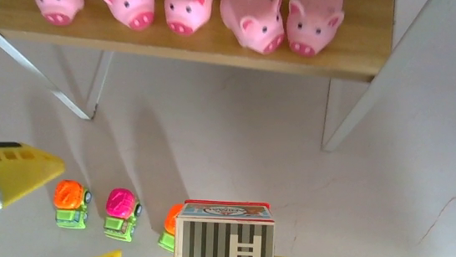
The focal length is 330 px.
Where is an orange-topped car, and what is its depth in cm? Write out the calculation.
Position in the image: (73, 198)
Opposite edges: (53, 200), (87, 208)
Size in the image = sqrt((87 - 53)**2 + (208 - 200)**2) = 35 px
Physical size ~ 3.6 cm
Distance = focal length * physical size / size in the image = 330 * 3.6 / 35 = 33.9 cm
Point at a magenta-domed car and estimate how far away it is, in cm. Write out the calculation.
Position in the image: (123, 207)
Opposite edges: (115, 238), (128, 190)
Size in the image = sqrt((128 - 115)**2 + (238 - 190)**2) = 50 px
Physical size ~ 5.2 cm
Distance = focal length * physical size / size in the image = 330 * 5.2 / 50 = 34.3 cm
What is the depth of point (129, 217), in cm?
34.3
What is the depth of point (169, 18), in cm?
21.5
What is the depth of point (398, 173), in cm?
34.9
